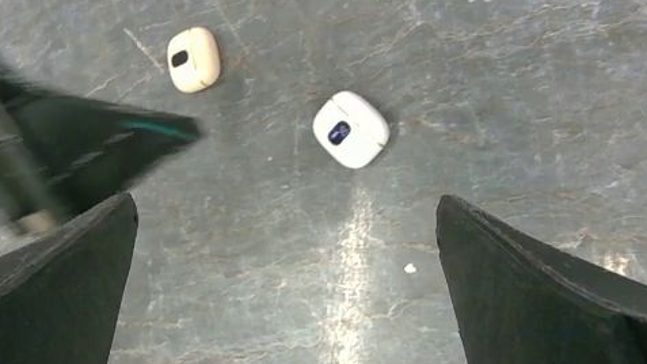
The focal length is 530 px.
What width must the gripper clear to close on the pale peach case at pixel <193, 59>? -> 45 millimetres
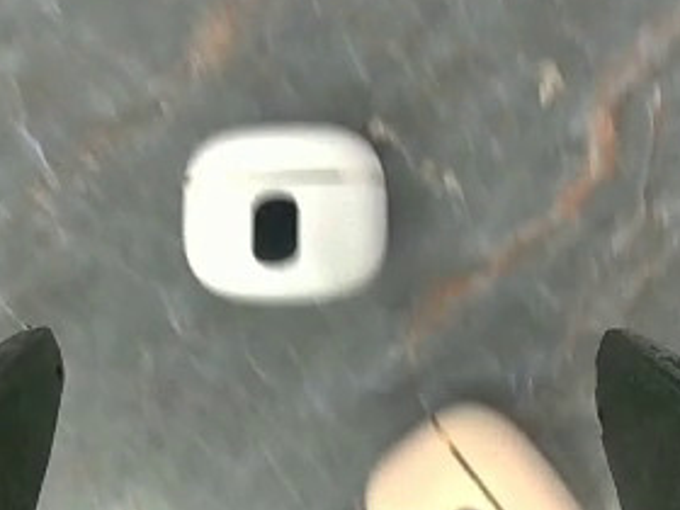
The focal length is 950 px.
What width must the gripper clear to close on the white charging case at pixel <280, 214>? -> 53 millimetres
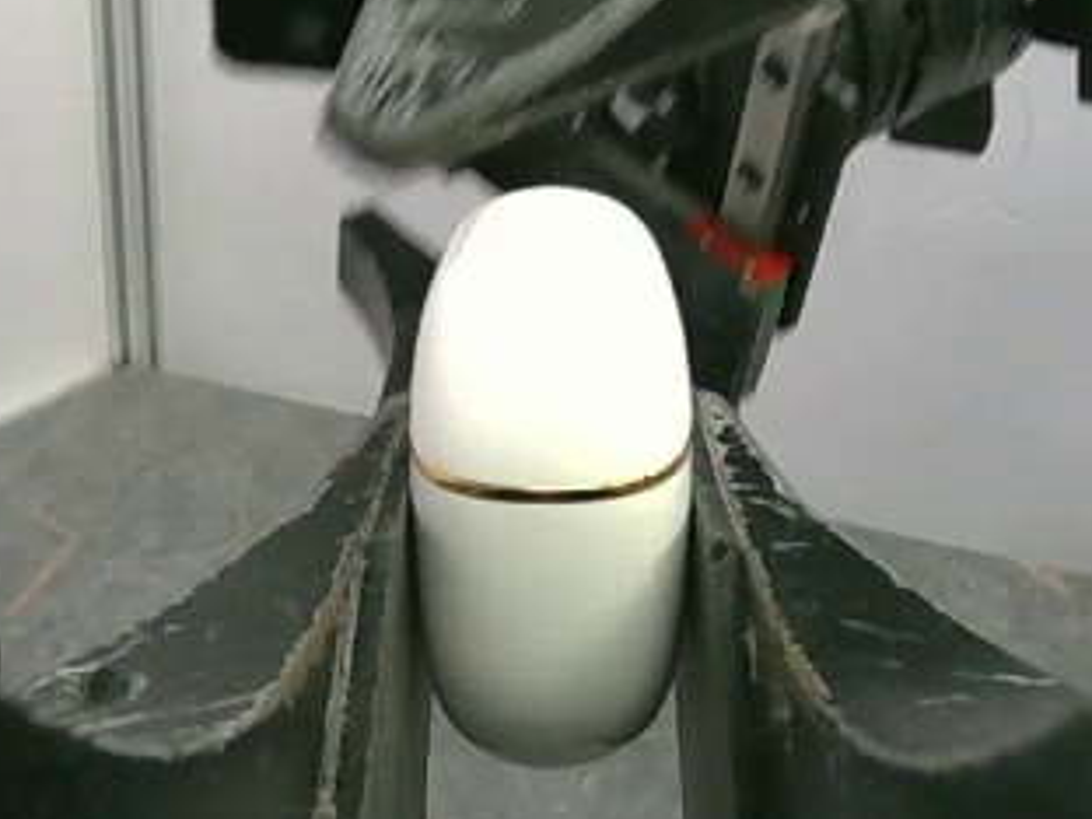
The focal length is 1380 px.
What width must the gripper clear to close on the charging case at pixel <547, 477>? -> 22 millimetres
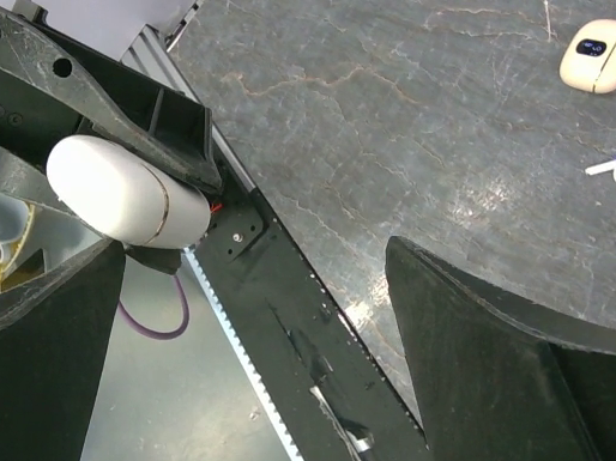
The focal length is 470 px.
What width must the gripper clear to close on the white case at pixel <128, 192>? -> 25 millimetres
